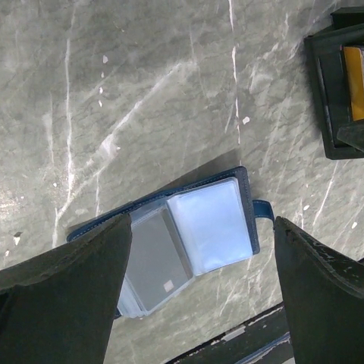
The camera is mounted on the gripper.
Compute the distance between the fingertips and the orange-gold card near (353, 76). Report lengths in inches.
Approximately 7.8 inches
